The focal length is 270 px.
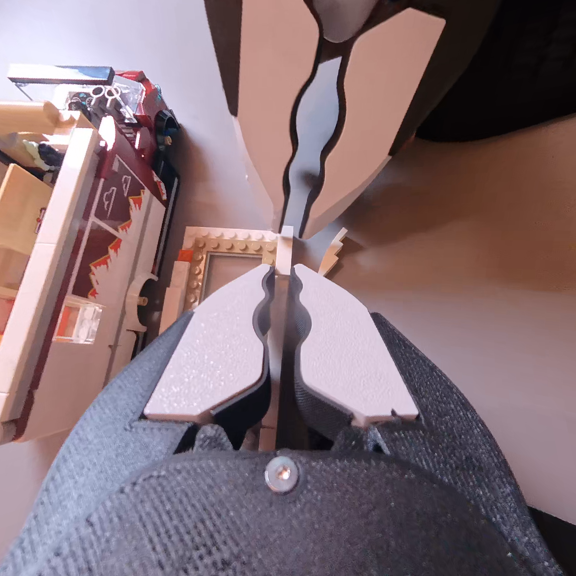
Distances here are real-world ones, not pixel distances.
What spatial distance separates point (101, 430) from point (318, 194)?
111mm

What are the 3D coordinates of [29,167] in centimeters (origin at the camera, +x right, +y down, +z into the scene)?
(-12.7, -5.9, 13.1)

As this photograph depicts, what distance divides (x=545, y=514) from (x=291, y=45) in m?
0.211

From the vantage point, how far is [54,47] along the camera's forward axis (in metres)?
0.210

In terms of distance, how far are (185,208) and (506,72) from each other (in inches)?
8.11

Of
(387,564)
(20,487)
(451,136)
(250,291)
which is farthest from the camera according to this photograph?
(451,136)

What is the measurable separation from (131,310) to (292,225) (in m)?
0.099

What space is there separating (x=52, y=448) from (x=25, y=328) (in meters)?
0.095

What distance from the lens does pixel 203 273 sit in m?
0.155

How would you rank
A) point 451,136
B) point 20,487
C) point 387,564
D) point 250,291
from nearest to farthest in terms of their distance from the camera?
point 387,564
point 250,291
point 20,487
point 451,136

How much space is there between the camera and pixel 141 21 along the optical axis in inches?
8.38

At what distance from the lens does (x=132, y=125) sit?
0.143 metres

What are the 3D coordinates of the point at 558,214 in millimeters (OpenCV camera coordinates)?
(155, -43, 160)

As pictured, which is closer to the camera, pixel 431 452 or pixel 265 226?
pixel 431 452

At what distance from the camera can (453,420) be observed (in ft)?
0.209

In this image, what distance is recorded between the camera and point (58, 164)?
12.3 centimetres

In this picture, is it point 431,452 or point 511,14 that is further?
point 511,14

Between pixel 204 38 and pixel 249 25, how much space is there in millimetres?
163

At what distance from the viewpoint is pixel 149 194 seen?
143 millimetres

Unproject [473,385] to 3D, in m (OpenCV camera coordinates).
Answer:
(0.092, 0.048, 0.139)

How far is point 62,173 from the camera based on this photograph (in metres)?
0.099

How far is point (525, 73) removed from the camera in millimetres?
161
